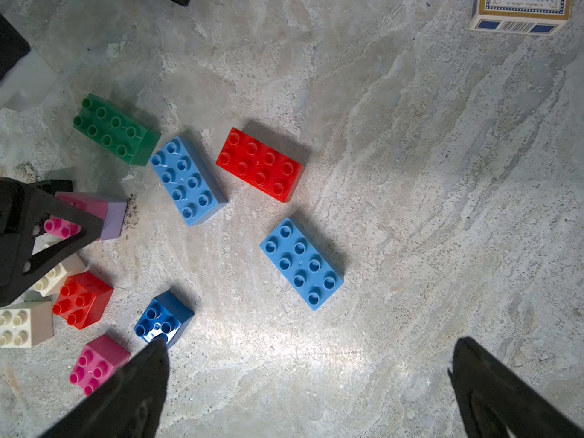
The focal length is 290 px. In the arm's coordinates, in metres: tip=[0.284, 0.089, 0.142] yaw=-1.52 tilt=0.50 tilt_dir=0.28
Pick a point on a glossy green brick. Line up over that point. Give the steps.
Glossy green brick: at (100, 120)
Going straight down, the gripper lands at: (327, 266)
Error right in the image ≈ -0.192 m
Error up in the image ≈ 0.106 m
Image right, in the arm's axes = (cos(yaw), sin(yaw)) = (cos(-1.52), sin(-1.52)) = (0.051, -0.999)
Image up, in the arm's axes = (-sin(yaw), cos(yaw)) = (0.999, 0.051)
Move = error right × image right + error up × image up = -0.192 × (0.051, -0.999) + 0.106 × (0.999, 0.051) = (0.096, 0.197) m
New position = tip + move = (0.284, 0.089) + (0.096, 0.197) = (0.380, 0.286) m
Distance to move = √(0.096² + 0.197²) = 0.219 m
Lined up already (within 0.02 m)? 0.219 ≥ 0.02, so no
